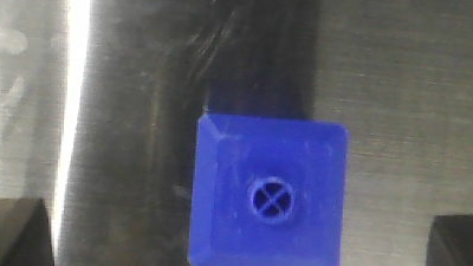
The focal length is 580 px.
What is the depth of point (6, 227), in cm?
10.3
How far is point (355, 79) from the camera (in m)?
0.245
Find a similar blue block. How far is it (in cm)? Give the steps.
Pixel: (270, 175)
Endpoints: (193, 190), (344, 200)
Size in pixels = sqrt((344 - 193)^2 + (200 - 190)^2) = 151 px
Real size ≈ 4.5 cm
Depth = focal length * real size / size in pixels = 580 * 4.5 / 151 = 17.3 cm
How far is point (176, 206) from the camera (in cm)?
24.1
